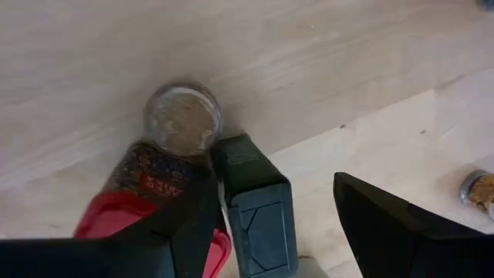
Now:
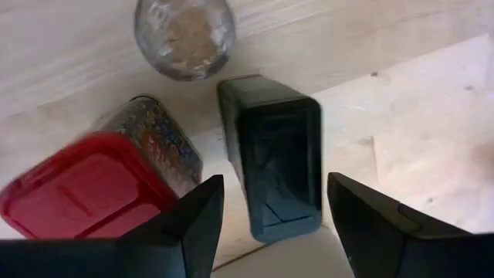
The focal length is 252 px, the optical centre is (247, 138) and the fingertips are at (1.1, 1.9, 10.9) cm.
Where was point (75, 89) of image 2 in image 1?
[87, 155]
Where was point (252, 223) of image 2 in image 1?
[241, 274]
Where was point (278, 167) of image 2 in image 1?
[259, 229]
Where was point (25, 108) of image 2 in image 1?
[43, 173]
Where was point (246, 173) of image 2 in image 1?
[235, 236]
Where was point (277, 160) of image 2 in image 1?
[258, 223]
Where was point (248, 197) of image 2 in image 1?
[238, 254]
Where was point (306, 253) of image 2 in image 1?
out of view
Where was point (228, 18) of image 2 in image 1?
[213, 101]
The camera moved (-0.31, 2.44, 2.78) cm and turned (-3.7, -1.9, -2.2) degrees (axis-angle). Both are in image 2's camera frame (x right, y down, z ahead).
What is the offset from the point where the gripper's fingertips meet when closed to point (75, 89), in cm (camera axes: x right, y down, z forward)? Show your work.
In image 1: (87, 155)
Lens distortion: small
Corrected for the turn = (87, 155) rotated by (3.7, 1.9, 2.2) degrees = (98, 133)
Shift in y = 133 - 89 = 44 px
Pixels from centre = 133 - 138 = -5 px
Depth = (focal length * move down - pixels from centre * move ahead) / shift = (252 * 2.44 - (-5) * 2.78) / 44 = (614.88 - (-13.9)) / 44 = 628.78 / 44 = 14.3 cm
Right of the camera = (x - centre x) * depth / focal length = (75 - 247) * 14.3 / 252 = -9.8 cm
Down from the camera = (y - centre y) * depth / focal length = (89 - 138) * 14.3 / 252 = -2.8 cm
Offset = (right, down, depth) - fingertips = (-9.8, -2.8, 14.3) - (1.1, 1.9, 10.9) = (-10.9, -4.7, 3.4) cm
Between the fingers? no
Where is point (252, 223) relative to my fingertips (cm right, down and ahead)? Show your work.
In image 1: (241, 274)
Lens distortion: small
Corrected for the turn = (241, 274) rotated by (3.7, 1.9, 2.2) degrees = (245, 253)
Shift in y = 253 - 223 = 30 px
Pixels from centre = 253 - 138 = 115 px
Depth = (focal length * move down - pixels from centre * move ahead) / shift = (252 * 2.44 - 115 * 2.78) / 30 = (614.88 - 319.7) / 30 = 295.18 / 30 = 9.8 cm
Right of the camera = (x - centre x) * depth / focal length = (252 - 247) * 9.8 / 252 = 0.2 cm
Down from the camera = (y - centre y) * depth / focal length = (223 - 138) * 9.8 / 252 = 3.3 cm
Offset = (right, down, depth) - fingertips = (0.2, 3.3, 9.8) - (1.1, 1.9, 10.9) = (-0.9, 1.4, -1.1) cm
Between the fingers? yes
